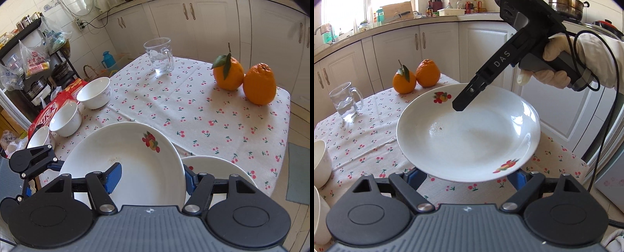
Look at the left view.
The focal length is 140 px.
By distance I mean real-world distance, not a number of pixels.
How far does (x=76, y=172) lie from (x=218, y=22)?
3.668 feet

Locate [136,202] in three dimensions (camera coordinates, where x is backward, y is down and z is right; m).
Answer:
(-0.141, 0.074, -0.014)

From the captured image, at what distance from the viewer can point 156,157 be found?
0.490 ft

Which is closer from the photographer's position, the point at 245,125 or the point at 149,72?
the point at 245,125

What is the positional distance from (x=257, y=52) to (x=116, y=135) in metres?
1.055

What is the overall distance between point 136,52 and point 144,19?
1.670ft

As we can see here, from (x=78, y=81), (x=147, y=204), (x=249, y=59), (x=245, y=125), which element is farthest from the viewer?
(x=249, y=59)

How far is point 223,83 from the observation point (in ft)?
0.918

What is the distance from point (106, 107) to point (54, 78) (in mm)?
1331

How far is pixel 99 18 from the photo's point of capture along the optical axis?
127.5cm

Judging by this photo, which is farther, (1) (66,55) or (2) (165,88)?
(1) (66,55)

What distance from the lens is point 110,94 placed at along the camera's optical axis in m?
0.395

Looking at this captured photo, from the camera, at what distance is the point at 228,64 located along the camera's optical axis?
23.9cm

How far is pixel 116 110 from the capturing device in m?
0.371

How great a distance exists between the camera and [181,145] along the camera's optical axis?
0.256 meters

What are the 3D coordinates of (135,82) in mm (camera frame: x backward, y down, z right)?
(-427, -158, -46)

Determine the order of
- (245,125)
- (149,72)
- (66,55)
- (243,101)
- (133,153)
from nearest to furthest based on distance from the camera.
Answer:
(133,153), (245,125), (243,101), (149,72), (66,55)

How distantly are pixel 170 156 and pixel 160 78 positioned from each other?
326 millimetres

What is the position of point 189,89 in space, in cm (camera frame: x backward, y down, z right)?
(-33.9, -10.9, 9.6)

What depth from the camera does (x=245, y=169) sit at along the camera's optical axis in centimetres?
19.2

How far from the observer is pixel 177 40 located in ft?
3.472

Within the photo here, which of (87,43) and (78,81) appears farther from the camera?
(87,43)

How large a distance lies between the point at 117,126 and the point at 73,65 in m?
1.766
